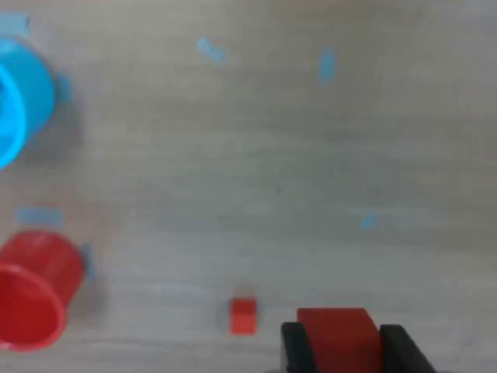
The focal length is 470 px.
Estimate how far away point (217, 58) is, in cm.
37.9
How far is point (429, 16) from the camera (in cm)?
36.0
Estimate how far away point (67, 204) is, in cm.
44.2
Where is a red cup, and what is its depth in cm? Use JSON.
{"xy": [42, 268], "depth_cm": 40.1}
